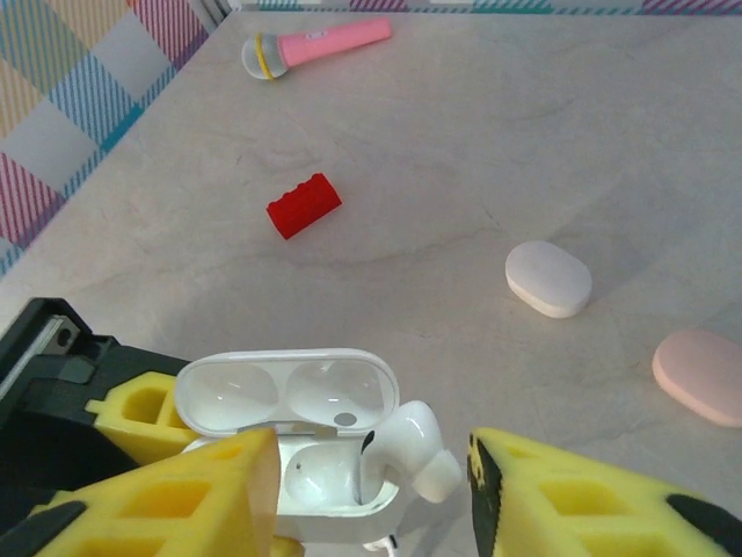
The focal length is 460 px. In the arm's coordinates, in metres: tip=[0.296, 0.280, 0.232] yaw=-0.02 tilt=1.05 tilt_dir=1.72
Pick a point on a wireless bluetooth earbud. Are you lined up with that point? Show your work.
Wireless bluetooth earbud: at (406, 446)
Where the gripper would land if lowered straight down: (388, 463)
Error right in the image ≈ 0.005 m
Error up in the image ≈ 0.003 m
Image right, in the arm's axes = (cos(yaw), sin(yaw)) = (cos(-0.02), sin(-0.02)) = (1.000, -0.020)
Image up, in the arm's axes = (-sin(yaw), cos(yaw)) = (0.020, 1.000)
Move = error right × image right + error up × image up = 0.005 × (1.000, -0.020) + 0.003 × (0.020, 1.000) = (0.005, 0.003) m
Goal = tip + move = (0.296, 0.280) + (0.005, 0.003) = (0.301, 0.283) m
Distance to move = √(0.005² + 0.003²) = 0.006 m
Lined up (within 0.02 m)? 0.006 < 0.02, so yes
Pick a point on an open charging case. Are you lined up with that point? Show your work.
Open charging case: at (307, 477)
Where the gripper would land if lowered straight down: (388, 463)
Error right in the image ≈ -0.022 m
Error up in the image ≈ -0.001 m
Image right, in the arm's axes = (cos(yaw), sin(yaw)) = (cos(-0.02), sin(-0.02)) = (1.000, -0.020)
Image up, in the arm's axes = (-sin(yaw), cos(yaw)) = (0.020, 1.000)
Move = error right × image right + error up × image up = -0.022 × (1.000, -0.020) + (-0.001) × (0.020, 1.000) = (-0.022, -0.001) m
Goal = tip + move = (0.296, 0.280) + (-0.022, -0.001) = (0.274, 0.279) m
Distance to move = √((-0.022)² + (-0.001)²) = 0.022 m
Lined up (within 0.02 m)? 0.022 ≥ 0.02, so no
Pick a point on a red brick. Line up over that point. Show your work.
Red brick: at (304, 205)
Where the gripper would land if lowered straight down: (388, 463)
Error right in the image ≈ -0.118 m
Error up in the image ≈ 0.260 m
Image right, in the arm's axes = (cos(yaw), sin(yaw)) = (cos(-0.02), sin(-0.02)) = (1.000, -0.020)
Image up, in the arm's axes = (-sin(yaw), cos(yaw)) = (0.020, 1.000)
Move = error right × image right + error up × image up = -0.118 × (1.000, -0.020) + 0.260 × (0.020, 1.000) = (-0.113, 0.262) m
Goal = tip + move = (0.296, 0.280) + (-0.113, 0.262) = (0.183, 0.542) m
Distance to move = √((-0.113)² + 0.262²) = 0.285 m
Lined up already (within 0.02 m)? 0.285 ≥ 0.02, so no
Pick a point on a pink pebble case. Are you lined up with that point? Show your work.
Pink pebble case: at (699, 375)
Where the gripper would land if lowered straight down: (388, 463)
Error right in the image ≈ 0.133 m
Error up in the image ≈ 0.069 m
Image right, in the arm's axes = (cos(yaw), sin(yaw)) = (cos(-0.02), sin(-0.02)) = (1.000, -0.020)
Image up, in the arm's axes = (-sin(yaw), cos(yaw)) = (0.020, 1.000)
Move = error right × image right + error up × image up = 0.133 × (1.000, -0.020) + 0.069 × (0.020, 1.000) = (0.134, 0.066) m
Goal = tip + move = (0.296, 0.280) + (0.134, 0.066) = (0.430, 0.346) m
Distance to move = √(0.134² + 0.066²) = 0.149 m
Lined up (within 0.02 m)? 0.149 ≥ 0.02, so no
